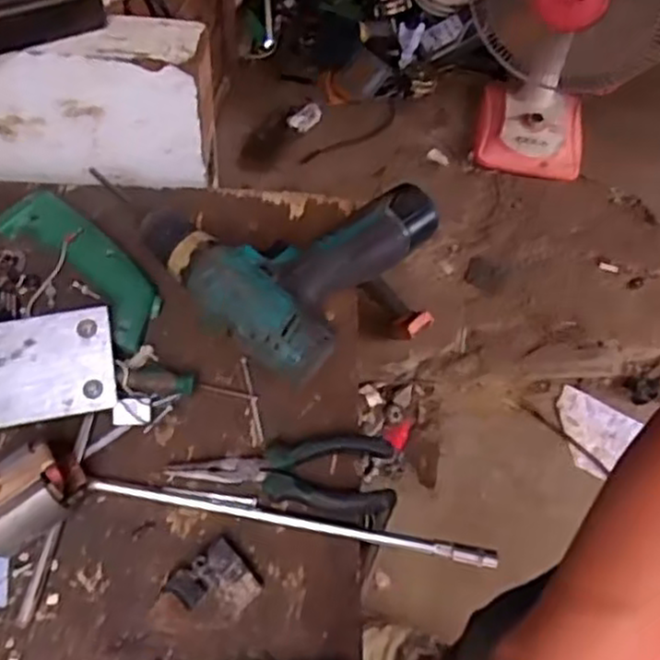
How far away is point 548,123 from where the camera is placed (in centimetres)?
169.9

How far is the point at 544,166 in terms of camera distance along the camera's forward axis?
5.483ft

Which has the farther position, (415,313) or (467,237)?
(467,237)

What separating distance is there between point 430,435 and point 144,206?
951 mm

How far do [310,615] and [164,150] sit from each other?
40.6 centimetres

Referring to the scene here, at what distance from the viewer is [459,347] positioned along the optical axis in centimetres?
148.4

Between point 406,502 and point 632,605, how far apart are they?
107.3 centimetres

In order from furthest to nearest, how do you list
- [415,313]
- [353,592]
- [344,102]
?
[344,102] > [415,313] > [353,592]

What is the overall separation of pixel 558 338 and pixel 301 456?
1090 mm

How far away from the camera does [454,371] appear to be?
4.843ft

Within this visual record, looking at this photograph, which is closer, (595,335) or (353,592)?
(353,592)

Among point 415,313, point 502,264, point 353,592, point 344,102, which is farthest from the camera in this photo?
point 344,102

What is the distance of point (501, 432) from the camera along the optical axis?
1.472 m

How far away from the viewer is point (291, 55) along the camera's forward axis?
182.1 cm

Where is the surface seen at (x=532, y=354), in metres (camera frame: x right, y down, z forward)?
(0.400, 0.044, 1.503)

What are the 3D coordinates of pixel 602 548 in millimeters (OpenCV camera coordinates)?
(121, 96, 348)

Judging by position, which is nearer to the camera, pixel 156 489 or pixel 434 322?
pixel 156 489

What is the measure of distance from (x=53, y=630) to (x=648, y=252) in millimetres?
1461

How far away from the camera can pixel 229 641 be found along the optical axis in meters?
0.486

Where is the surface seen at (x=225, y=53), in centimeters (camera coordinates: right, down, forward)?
(-24.8, -65.8, 169.3)

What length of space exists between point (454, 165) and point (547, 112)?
244 millimetres

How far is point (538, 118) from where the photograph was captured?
66.61 inches

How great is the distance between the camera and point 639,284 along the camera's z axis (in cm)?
157.8
